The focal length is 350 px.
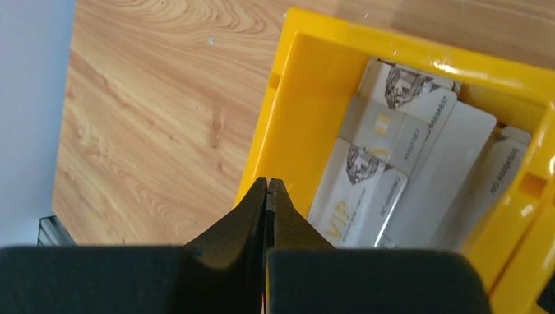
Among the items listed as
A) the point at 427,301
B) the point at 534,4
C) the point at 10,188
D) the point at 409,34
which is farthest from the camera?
the point at 10,188

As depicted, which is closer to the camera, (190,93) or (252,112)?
(252,112)

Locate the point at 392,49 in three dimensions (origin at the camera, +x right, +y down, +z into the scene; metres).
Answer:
(0.043, -0.040, 0.131)

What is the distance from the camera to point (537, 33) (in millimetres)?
163

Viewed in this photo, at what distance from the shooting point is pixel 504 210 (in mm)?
114

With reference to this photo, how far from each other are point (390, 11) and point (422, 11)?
0.02 metres

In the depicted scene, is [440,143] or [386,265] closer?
[386,265]

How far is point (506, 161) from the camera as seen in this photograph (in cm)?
16.8

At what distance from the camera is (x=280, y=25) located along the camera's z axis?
10.17 inches

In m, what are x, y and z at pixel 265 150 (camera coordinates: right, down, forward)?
(-0.006, -0.004, 0.178)

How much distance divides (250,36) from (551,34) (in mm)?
195

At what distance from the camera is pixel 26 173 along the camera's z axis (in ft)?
1.82

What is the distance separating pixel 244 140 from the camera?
0.29 m

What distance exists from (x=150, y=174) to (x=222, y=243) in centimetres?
32.9

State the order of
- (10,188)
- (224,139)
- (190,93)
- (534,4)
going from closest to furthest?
(534,4) < (224,139) < (190,93) < (10,188)

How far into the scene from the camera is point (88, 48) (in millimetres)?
454

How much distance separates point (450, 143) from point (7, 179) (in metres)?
0.62

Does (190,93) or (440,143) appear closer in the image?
(440,143)

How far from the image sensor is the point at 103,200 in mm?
462

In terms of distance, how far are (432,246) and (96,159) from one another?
0.42 metres

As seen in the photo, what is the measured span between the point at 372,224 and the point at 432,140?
60 millimetres

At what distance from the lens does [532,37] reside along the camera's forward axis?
6.47 inches

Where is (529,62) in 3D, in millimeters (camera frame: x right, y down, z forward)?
(123, -46, 166)
